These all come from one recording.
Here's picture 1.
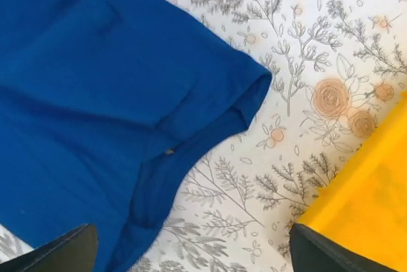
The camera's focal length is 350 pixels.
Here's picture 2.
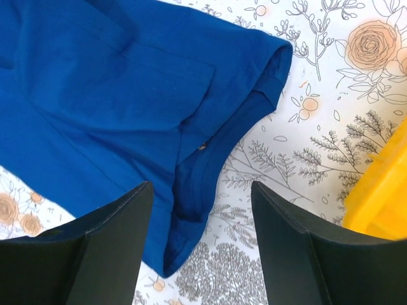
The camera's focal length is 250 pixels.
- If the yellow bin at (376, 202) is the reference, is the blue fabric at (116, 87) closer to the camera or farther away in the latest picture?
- Farther
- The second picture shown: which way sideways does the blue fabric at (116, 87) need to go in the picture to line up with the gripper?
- Right
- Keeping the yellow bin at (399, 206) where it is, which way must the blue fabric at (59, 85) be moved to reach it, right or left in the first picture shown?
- Right
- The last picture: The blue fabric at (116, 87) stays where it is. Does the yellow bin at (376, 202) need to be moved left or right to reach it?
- Left
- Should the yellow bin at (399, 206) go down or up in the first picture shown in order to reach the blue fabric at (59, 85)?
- Up
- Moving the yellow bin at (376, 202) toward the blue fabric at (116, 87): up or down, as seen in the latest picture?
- Up
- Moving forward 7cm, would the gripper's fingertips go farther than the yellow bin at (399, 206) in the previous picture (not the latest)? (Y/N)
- N
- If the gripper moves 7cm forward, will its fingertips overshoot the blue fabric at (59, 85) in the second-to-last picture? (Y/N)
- N
